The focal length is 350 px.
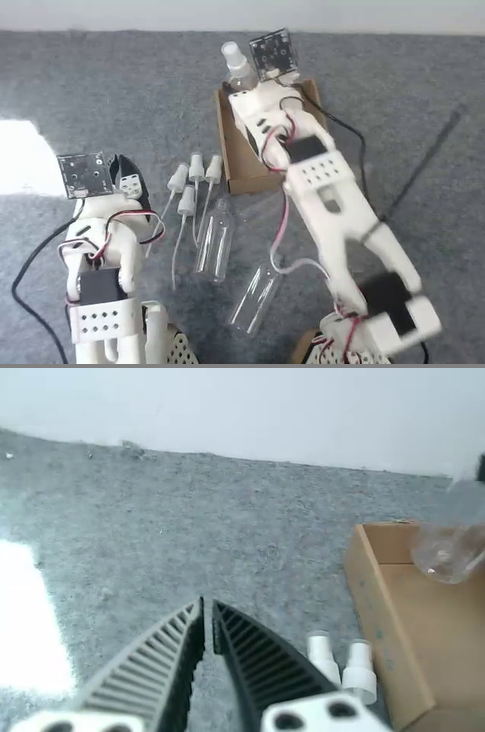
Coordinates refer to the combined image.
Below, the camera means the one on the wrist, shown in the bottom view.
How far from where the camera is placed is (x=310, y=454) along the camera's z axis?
22.21 inches

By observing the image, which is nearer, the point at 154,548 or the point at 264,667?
the point at 264,667

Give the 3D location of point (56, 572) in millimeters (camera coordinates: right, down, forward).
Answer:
(-209, 25, 393)

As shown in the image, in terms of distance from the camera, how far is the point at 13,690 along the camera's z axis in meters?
0.310

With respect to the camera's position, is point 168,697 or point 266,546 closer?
point 168,697

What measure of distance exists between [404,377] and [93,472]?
0.448 m

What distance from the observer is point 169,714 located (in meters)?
0.083

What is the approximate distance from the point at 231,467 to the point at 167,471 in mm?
95

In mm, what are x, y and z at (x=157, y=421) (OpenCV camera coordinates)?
(-138, -209, 565)

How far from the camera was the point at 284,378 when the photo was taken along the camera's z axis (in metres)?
0.484

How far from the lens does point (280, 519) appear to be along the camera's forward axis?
0.461 meters

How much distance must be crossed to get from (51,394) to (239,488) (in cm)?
34.9

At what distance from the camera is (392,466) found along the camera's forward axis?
21.98 inches

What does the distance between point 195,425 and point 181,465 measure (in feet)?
0.266

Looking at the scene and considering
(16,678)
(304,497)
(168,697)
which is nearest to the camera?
(168,697)

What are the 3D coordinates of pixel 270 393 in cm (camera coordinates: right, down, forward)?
(3.9, -22.5, 50.3)

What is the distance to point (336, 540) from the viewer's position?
1.442ft

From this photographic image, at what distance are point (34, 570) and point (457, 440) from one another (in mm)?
597

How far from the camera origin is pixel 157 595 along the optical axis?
0.380m

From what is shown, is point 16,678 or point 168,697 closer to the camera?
point 168,697

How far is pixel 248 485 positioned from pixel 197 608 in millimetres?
398

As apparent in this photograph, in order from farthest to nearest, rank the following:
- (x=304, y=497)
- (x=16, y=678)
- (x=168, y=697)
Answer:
(x=304, y=497), (x=16, y=678), (x=168, y=697)

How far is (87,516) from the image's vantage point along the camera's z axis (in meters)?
0.451
